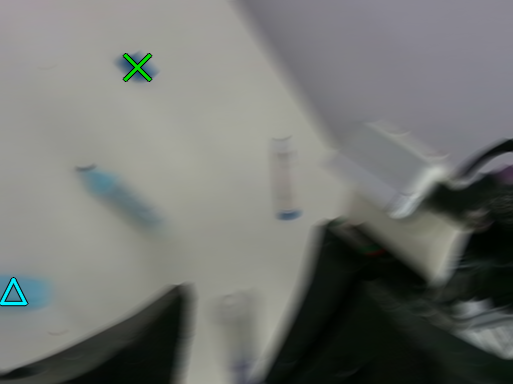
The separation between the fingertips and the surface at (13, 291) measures 251 mm.
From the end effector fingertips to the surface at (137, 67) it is 433 mm.
